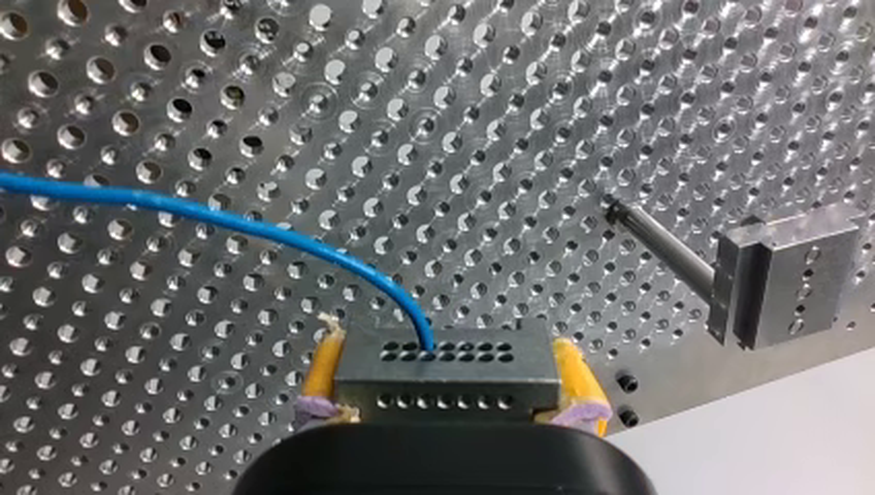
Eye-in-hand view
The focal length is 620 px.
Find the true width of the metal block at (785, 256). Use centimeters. Probably around 4 centimeters.
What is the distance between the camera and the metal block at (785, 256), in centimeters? Roughly 19 centimeters.
